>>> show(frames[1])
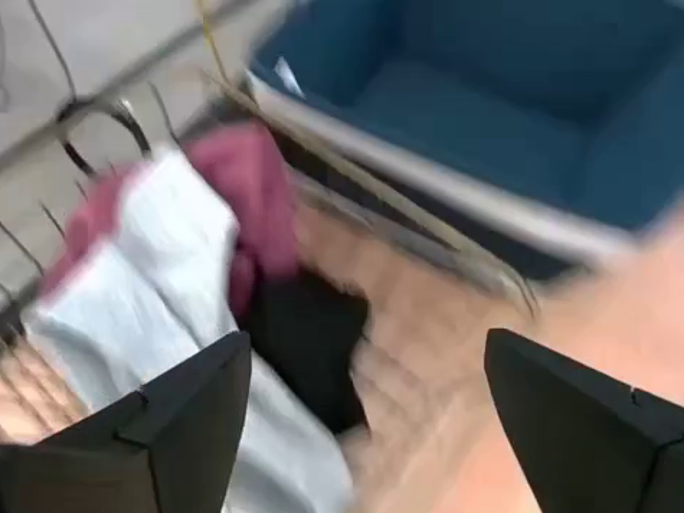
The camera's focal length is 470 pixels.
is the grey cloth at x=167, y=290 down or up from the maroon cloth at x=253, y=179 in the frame Down.
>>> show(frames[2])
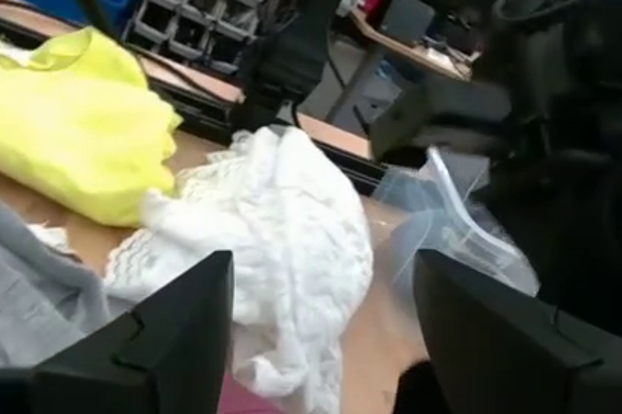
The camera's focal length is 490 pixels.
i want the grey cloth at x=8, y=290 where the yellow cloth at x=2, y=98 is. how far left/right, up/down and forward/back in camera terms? Left by 6.5 centimeters, up by 13.4 centimeters and forward by 10.8 centimeters.
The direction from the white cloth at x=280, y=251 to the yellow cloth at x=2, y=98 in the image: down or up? Up.
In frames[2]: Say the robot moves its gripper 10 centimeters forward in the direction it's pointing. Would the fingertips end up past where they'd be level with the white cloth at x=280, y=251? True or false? False.
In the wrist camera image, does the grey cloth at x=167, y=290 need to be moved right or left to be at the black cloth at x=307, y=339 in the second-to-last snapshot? Right.
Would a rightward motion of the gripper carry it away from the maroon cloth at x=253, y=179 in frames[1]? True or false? True.
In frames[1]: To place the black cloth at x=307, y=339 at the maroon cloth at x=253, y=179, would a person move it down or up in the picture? Up.
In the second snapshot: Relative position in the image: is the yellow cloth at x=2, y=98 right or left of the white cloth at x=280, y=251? Left.
